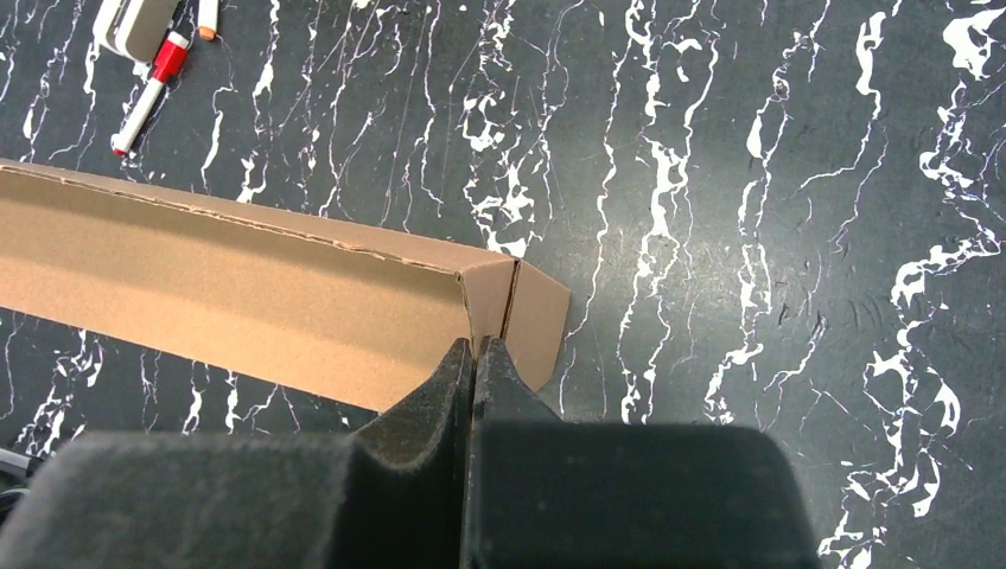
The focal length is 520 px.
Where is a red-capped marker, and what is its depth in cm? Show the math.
Pixel: (169, 59)
Endpoints: (119, 156), (182, 36)
Apparent size = sqrt((182 - 119)**2 + (156 - 36)**2) = 136 px
Real size ~ 11.3 cm
Distance = focal length * real size / apparent size = 520 * 11.3 / 136 = 43.2 cm
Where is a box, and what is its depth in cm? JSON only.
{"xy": [323, 305], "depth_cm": 18.0}
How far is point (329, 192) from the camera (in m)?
0.390
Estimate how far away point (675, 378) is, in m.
0.330
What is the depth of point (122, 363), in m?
0.422
